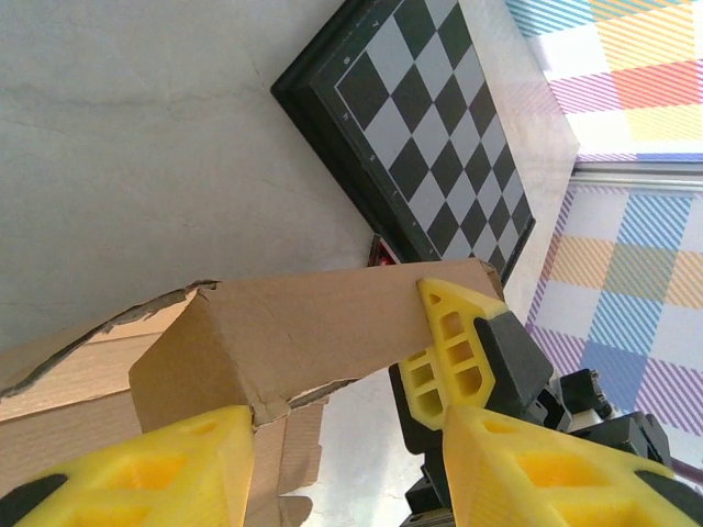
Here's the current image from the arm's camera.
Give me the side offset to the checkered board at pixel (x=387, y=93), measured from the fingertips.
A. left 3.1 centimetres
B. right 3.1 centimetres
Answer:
B.
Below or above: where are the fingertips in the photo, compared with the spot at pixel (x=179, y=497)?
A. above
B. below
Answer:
A.
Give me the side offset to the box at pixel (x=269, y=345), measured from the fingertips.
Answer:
left 2.0 centimetres
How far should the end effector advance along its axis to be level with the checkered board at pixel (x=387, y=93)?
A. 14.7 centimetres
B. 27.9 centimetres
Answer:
B.
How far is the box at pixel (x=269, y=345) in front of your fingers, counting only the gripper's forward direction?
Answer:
2.4 centimetres
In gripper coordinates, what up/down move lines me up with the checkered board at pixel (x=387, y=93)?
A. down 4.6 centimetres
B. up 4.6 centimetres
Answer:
B.
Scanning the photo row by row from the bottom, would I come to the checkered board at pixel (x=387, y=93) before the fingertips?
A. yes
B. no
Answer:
B.
